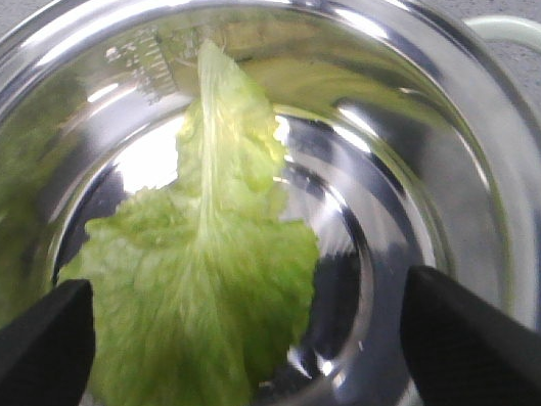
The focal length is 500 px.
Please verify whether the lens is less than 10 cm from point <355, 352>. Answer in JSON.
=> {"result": false}
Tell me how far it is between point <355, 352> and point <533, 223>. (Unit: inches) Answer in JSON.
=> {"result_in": 3.5}
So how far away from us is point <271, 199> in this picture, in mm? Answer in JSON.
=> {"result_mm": 248}
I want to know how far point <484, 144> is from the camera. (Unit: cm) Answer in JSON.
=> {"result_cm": 18.7}
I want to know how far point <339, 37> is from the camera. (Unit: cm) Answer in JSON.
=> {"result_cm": 22.4}
